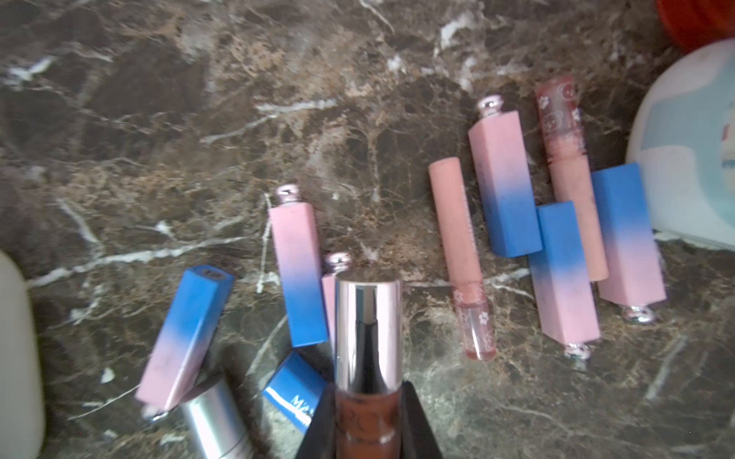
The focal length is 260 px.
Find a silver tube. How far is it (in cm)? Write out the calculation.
Location: (368, 365)
Edge pixels: (336, 331), (401, 330)
Apparent size = sqrt((401 - 336)**2 + (331 - 330)**2) = 65 px
True size ~ 2.1 cm
Distance from the camera = focal length * true size / apparent size = 260 * 2.1 / 65 = 8.4 cm
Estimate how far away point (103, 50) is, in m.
0.153
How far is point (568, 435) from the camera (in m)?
0.155
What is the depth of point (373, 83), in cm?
15.3
